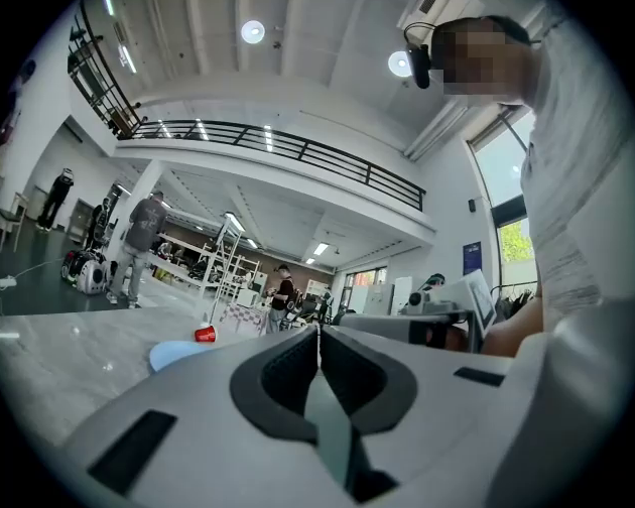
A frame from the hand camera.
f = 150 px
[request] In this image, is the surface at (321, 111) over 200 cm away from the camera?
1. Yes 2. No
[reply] 1
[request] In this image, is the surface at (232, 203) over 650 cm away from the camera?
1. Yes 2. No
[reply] 2
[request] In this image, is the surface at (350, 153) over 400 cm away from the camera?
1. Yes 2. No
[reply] 2
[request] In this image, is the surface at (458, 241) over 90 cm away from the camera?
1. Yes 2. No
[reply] 1
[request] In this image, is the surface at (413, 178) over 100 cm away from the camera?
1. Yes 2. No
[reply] 1
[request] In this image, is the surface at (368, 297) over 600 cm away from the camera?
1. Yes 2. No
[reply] 2
